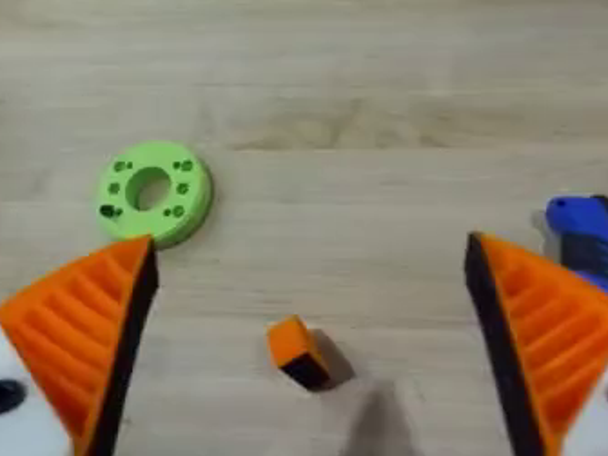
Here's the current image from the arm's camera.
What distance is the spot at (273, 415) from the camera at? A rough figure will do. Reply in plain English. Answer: 18 inches.
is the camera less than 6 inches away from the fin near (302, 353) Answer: no
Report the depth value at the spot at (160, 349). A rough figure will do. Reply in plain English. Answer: Roughly 19 inches from the viewpoint.
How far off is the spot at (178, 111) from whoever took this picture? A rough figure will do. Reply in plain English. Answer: About 22 inches.
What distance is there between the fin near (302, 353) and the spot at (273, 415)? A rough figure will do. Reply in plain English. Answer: Roughly 4 inches.
